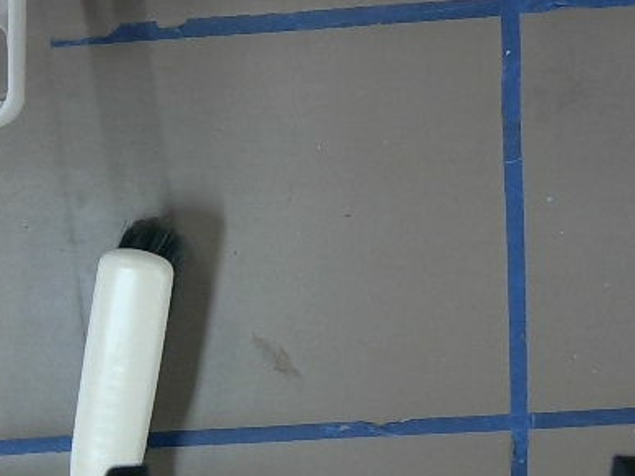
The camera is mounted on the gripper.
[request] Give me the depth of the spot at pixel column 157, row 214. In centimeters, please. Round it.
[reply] Maybe 43 cm.
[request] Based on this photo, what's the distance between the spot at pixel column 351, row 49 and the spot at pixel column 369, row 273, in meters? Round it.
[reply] They're about 0.12 m apart.
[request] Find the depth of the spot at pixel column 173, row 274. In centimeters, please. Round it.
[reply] It's 43 cm away.
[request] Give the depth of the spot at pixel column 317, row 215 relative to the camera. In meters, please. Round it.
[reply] About 0.42 m from the camera.
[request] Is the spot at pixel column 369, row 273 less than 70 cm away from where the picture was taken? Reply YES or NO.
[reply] YES
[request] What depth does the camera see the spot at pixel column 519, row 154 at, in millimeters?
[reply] 413 mm or so.
